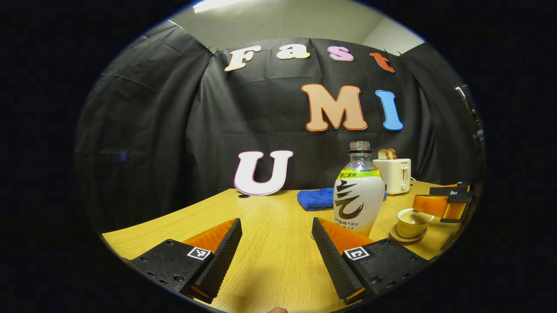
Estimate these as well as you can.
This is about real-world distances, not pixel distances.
distance from the point at (262, 210) to the point at (314, 128) is roughly 20.3 inches
Seen from the camera, the point at (229, 162) lies at a depth of 28.7 inches.
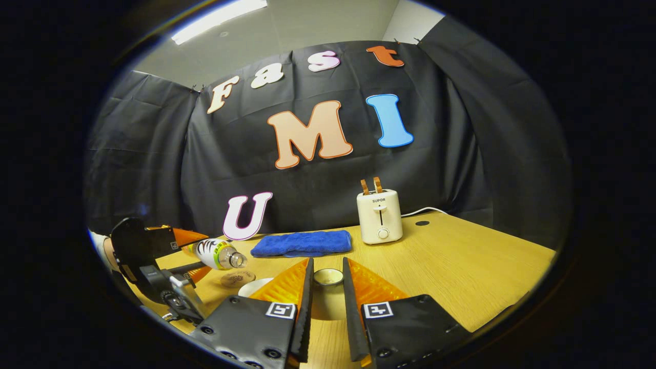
distance from the point at (218, 209) to the point at (446, 220) is roughly 49.3 inches
Seen from the camera, the point at (218, 209) lies at a depth of 35.1 inches.
